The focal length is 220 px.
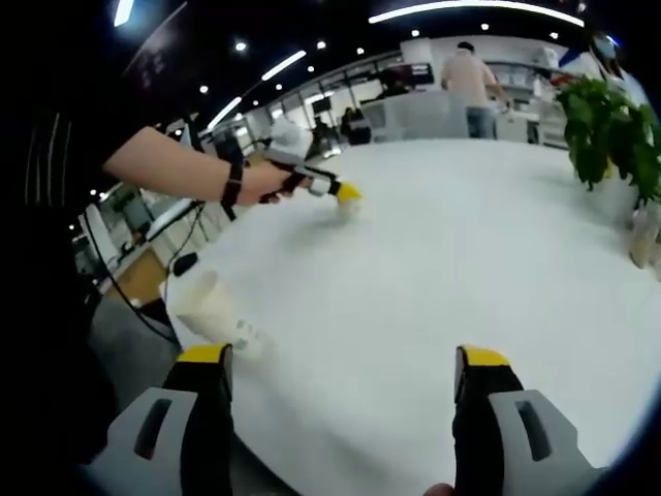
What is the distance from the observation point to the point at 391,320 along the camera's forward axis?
23.5 centimetres

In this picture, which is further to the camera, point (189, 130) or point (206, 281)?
point (189, 130)

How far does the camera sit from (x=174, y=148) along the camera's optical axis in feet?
0.762

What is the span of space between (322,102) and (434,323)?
4.972 meters

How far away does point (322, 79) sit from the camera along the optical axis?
14.770 ft

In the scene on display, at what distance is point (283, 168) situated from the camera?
13.56 inches

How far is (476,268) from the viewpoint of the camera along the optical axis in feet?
0.821

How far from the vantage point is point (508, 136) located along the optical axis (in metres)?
1.731

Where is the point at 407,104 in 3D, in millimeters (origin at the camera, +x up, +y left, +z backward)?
(765, -343, -921)

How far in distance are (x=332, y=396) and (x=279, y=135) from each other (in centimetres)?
36.2

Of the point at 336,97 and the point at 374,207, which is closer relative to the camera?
the point at 374,207

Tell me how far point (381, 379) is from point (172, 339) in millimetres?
400

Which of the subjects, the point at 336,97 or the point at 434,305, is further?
the point at 336,97

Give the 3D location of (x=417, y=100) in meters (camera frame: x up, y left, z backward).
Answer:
(0.769, -0.388, -0.876)

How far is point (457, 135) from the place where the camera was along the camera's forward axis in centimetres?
84.5

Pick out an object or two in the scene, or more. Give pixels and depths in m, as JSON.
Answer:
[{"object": "tipped cup", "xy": [215, 307], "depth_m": 0.188}]

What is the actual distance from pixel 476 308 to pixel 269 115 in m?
6.552

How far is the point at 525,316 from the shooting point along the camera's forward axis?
0.557 ft
